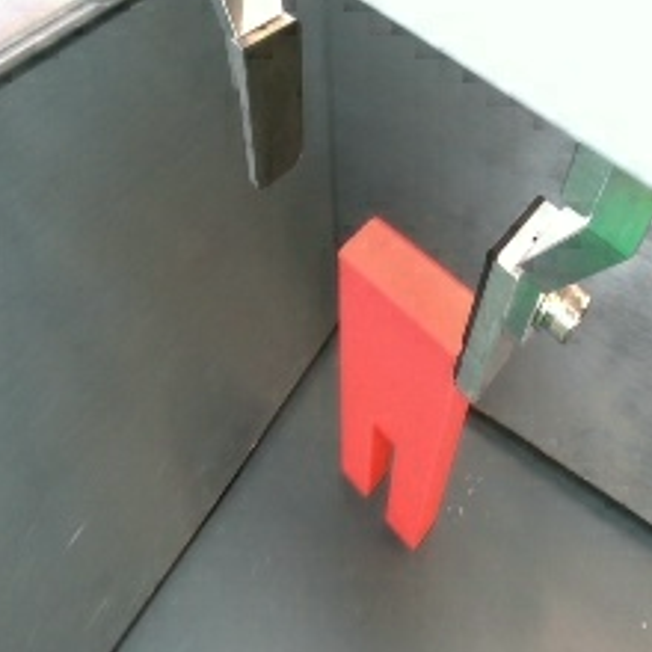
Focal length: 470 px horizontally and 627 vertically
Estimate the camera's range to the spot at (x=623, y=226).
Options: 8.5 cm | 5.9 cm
8.5 cm
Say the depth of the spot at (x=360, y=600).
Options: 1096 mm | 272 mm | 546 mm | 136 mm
272 mm
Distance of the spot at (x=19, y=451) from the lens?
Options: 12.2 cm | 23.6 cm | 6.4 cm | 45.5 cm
23.6 cm
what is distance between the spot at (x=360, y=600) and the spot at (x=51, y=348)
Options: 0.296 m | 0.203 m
0.203 m
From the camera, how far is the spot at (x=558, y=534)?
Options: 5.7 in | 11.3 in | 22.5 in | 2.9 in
11.3 in
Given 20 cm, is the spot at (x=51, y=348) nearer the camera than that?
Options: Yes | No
No
